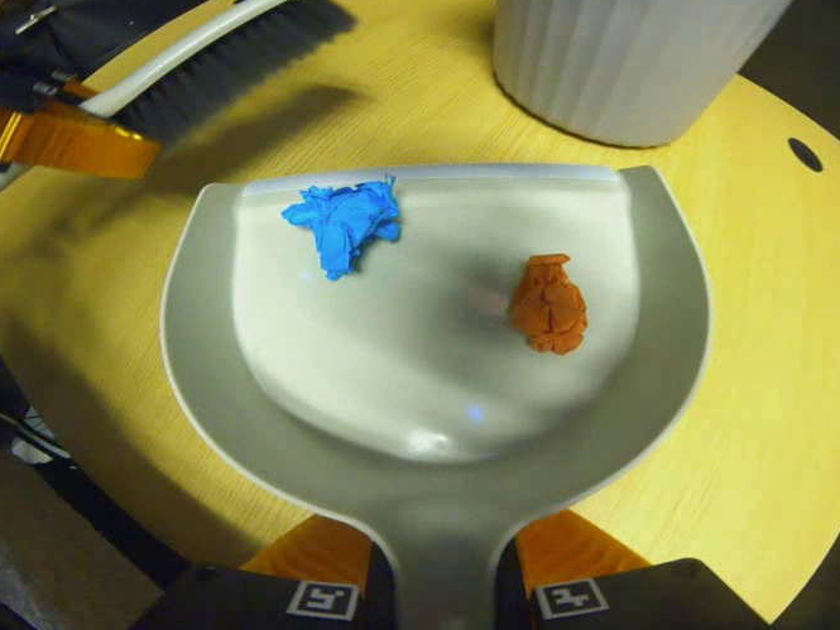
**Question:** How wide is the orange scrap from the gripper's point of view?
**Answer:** Approx. 3.0 cm

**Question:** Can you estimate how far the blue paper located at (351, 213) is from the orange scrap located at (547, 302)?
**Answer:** Approx. 9.3 cm

